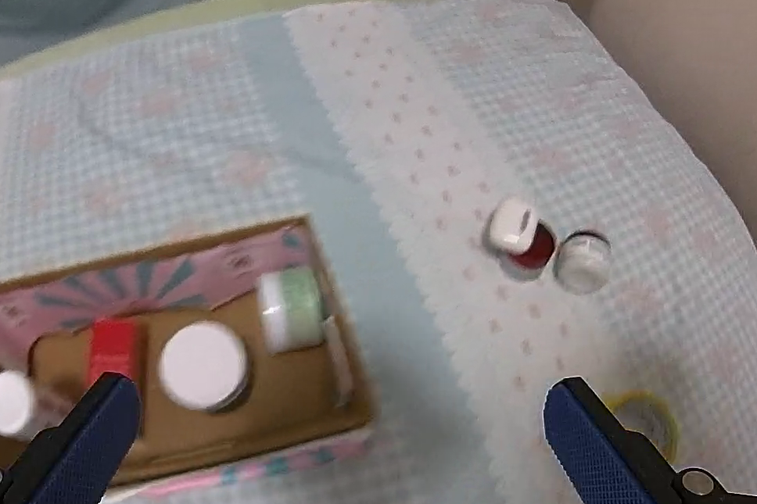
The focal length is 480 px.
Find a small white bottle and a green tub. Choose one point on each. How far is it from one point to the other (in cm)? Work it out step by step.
Small white bottle: at (10, 403), depth ≈ 29.8 cm
Green tub: at (295, 308), depth ≈ 40.6 cm
Gap across the image ≈ 23.2 cm
Depth gap = 40.6 − 29.8 = 10.8 cm
Distance = √(gap across the image² + depth gap²) = √(23.2² + 10.8²) = 25.6 cm
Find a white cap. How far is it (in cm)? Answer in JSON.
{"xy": [525, 237], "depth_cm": 46.1}
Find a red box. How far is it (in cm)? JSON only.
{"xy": [114, 348], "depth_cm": 39.9}
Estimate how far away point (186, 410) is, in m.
0.413
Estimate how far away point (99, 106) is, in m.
0.604
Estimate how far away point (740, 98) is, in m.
0.585
